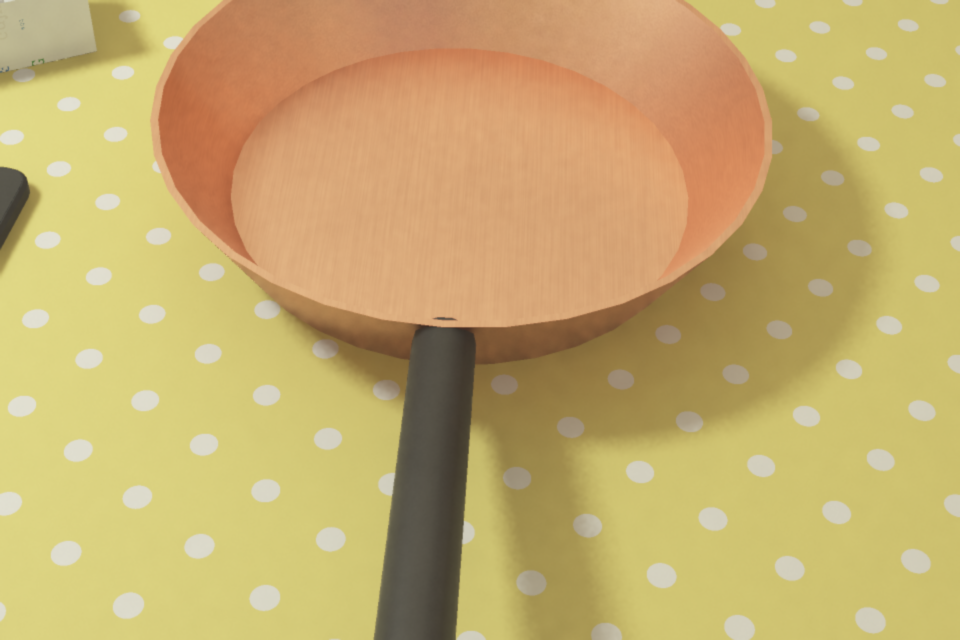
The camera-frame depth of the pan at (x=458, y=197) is 0.611 m.
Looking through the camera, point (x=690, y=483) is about 0.519 m away.
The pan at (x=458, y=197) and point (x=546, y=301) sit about 0.067 m from each other.
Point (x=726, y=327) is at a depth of 0.571 m.
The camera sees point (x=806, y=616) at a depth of 0.483 m.
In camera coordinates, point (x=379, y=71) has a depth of 0.667 m.
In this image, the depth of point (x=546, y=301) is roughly 0.572 m.
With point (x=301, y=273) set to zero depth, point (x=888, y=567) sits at -0.080 m.
